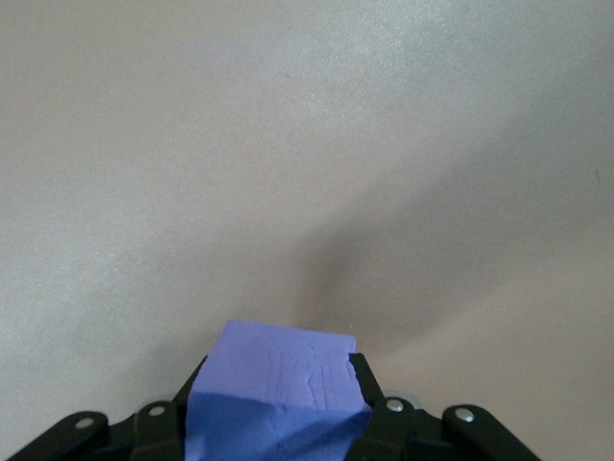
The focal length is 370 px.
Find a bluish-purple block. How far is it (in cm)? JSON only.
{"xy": [275, 396], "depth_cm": 12.0}
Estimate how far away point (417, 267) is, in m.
0.229
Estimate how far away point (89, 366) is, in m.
0.235
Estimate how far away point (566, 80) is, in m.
0.212
